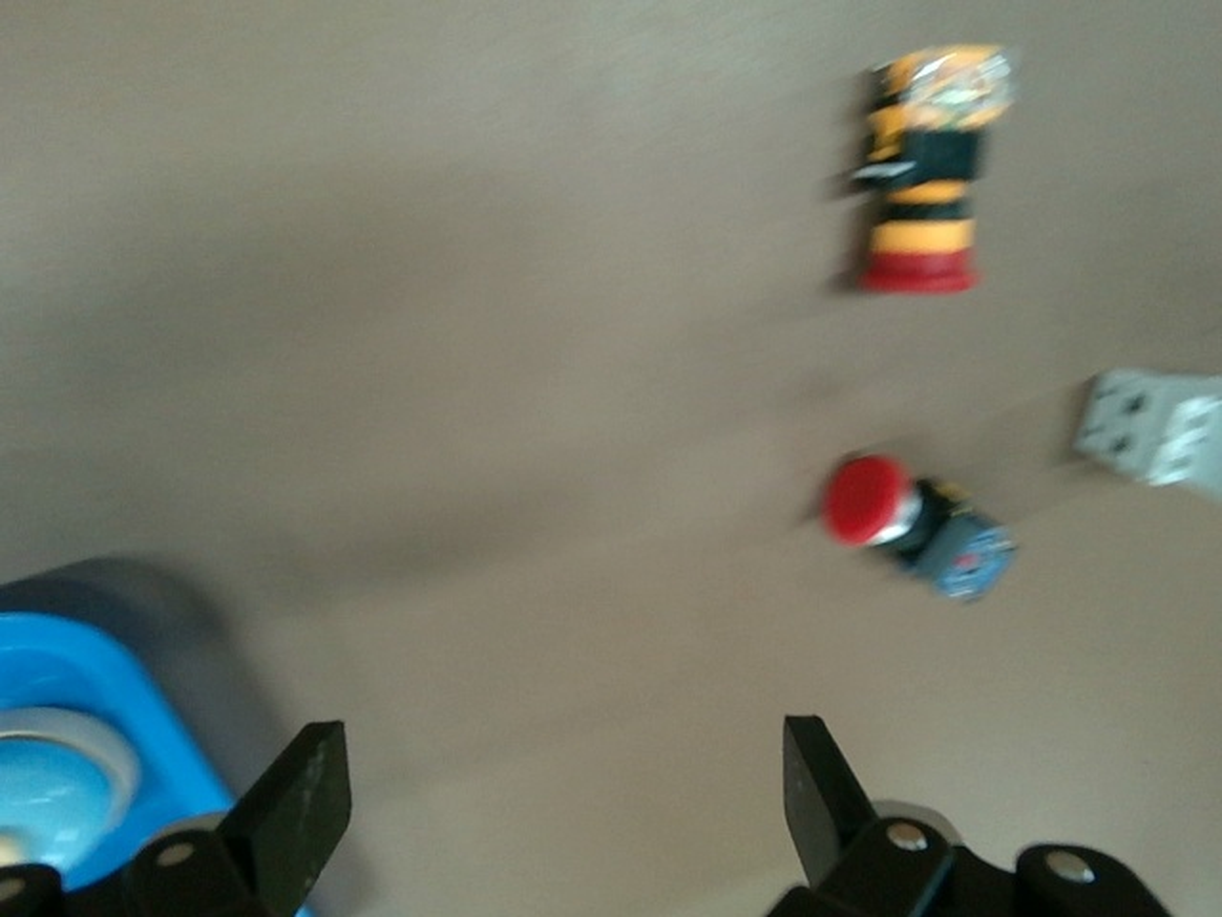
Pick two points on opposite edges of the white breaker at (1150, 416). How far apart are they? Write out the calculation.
Physical span: about 4.8 cm
Endpoints: (1145, 484), (1154, 371)
Span in the image = sqrt((1154 - 1145)^2 + (484 - 371)^2) = 113 px
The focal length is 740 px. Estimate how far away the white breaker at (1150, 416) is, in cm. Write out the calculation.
Depth = focal length * physical span / span in the image = 740 * 4.8 / 113 = 31.4 cm
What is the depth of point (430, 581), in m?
0.294
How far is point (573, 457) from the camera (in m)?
0.286
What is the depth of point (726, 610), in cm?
32.8
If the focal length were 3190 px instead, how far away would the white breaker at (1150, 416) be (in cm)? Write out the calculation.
Depth = focal length * physical span / span in the image = 3190 * 4.8 / 113 = 135.5 cm
